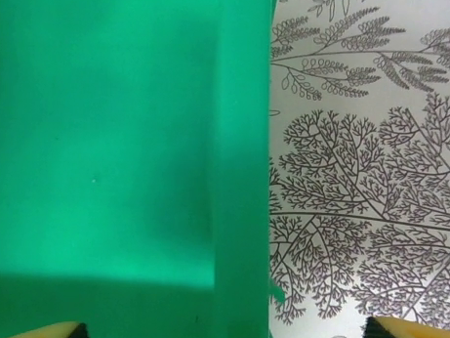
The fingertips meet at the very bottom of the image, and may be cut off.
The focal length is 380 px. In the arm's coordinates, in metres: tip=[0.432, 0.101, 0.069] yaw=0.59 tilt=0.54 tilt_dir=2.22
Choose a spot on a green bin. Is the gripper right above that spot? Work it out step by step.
Green bin: at (93, 134)
Going straight down, the gripper lands at: (227, 337)
Offset right in the picture ≈ -0.053 m
Offset up in the picture ≈ 0.064 m
Picture right, in the arm's axes = (cos(yaw), sin(yaw)) = (cos(0.59), sin(0.59)) = (0.831, 0.556)
Picture up, in the arm's axes = (-sin(yaw), cos(yaw)) = (-0.556, 0.831)
Move = offset right × picture right + offset up × picture up = -0.053 × (0.831, 0.556) + 0.064 × (-0.556, 0.831) = (-0.080, 0.024) m
New position = tip + move = (0.432, 0.101) + (-0.080, 0.024) = (0.352, 0.125) m
Length of the move = √((-0.080)² + 0.024²) = 0.084 m
Lined up (within 0.02 m)? 0.084 ≥ 0.02, so no
